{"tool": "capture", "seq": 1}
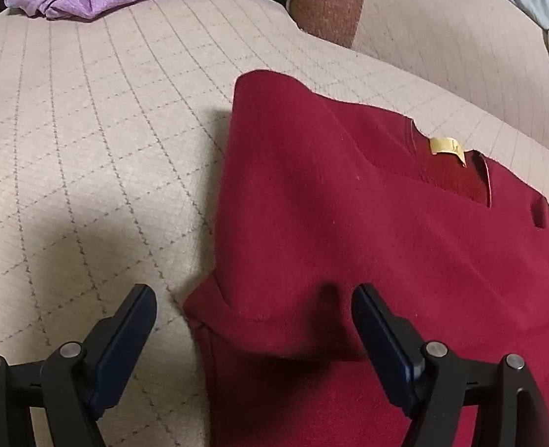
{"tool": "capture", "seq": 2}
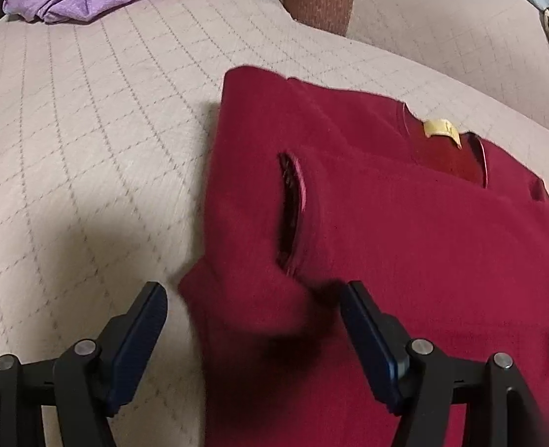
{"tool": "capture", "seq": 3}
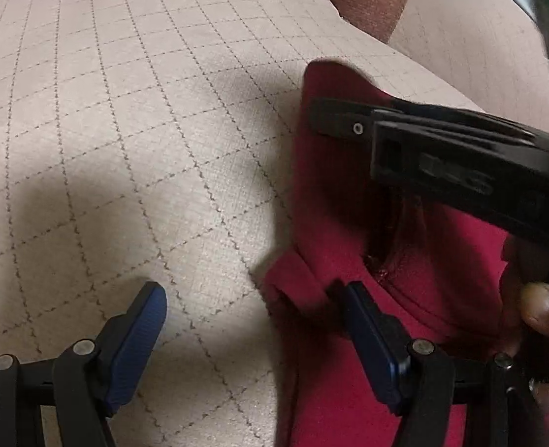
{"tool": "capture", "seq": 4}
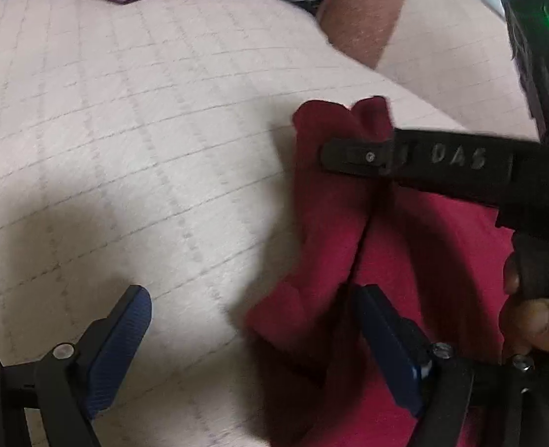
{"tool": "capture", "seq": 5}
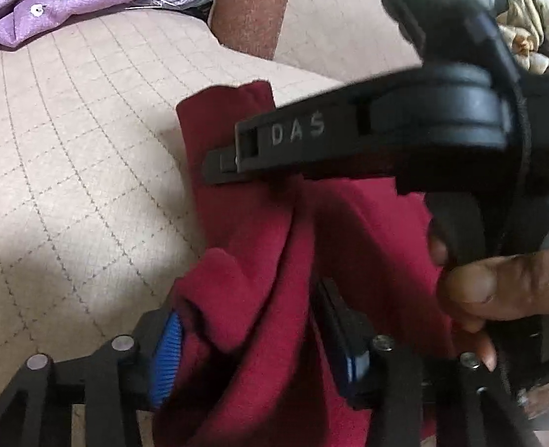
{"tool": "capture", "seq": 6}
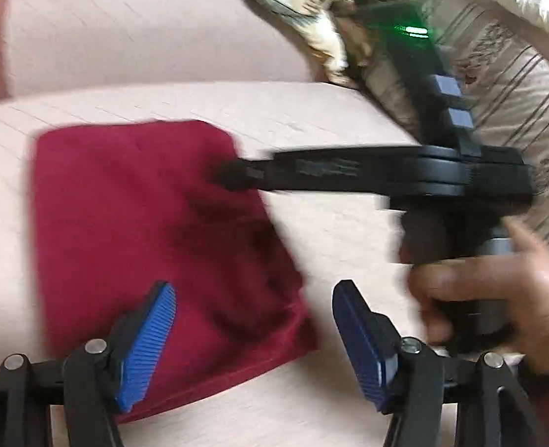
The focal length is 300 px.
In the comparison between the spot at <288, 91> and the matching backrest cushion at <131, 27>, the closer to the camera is the matching backrest cushion at <131, 27>.
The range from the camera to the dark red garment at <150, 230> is 225 millimetres.
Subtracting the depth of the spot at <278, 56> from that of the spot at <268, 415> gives -348 millimetres.
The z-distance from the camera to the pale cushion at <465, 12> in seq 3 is 306 millimetres.
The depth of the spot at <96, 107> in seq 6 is 339 millimetres.
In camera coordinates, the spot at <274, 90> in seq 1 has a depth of 146 millimetres.
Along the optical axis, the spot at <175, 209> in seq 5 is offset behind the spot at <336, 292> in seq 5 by 66 millimetres.
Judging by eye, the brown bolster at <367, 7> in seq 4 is 335 millimetres from the camera.
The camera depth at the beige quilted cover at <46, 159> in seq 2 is 161 millimetres.
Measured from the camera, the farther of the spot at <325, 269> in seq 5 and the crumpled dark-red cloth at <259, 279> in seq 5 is the spot at <325, 269> in seq 5.
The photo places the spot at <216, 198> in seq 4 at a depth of 162 millimetres.
